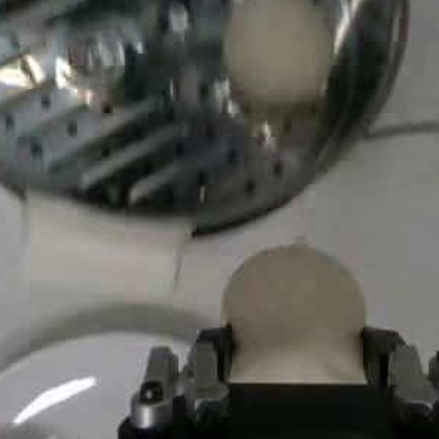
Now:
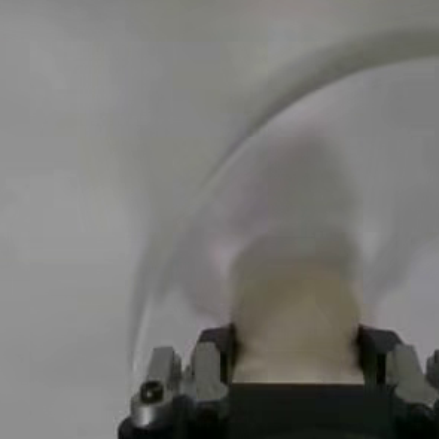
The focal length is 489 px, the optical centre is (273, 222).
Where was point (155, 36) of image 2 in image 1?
out of view
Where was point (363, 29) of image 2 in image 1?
[101, 299]
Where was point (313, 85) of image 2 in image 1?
[62, 330]
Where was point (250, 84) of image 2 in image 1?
[23, 325]
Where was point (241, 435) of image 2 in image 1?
on the gripper
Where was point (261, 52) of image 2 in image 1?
[34, 306]
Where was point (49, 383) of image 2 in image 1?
out of view
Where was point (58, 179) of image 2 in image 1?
out of view
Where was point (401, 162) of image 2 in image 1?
[101, 387]
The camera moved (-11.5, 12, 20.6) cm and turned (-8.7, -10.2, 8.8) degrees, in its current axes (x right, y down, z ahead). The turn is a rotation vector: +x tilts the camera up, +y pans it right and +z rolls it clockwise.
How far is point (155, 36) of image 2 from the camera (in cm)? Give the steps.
Same point in image 1: out of view, so can't triangulate
Estimated depth ~ 25.1 cm
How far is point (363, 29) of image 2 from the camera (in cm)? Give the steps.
Same point in image 1: (101, 299)
Lens distortion: small
Corrected for the turn = (101, 299) rotated by (8.7, 10.2, -8.8) degrees = (203, 240)
Parallax in y = 240 - 29 = 211 px
Pixels from centre = 240 - 222 = 18 px
Depth = (focal length * move down - pixels from centre * move ahead) / parallax = (489 * 12 - 18 * 20.6) / 211 = (5868 - 370.8) / 211 = 5497.2 / 211 = 26.1 cm
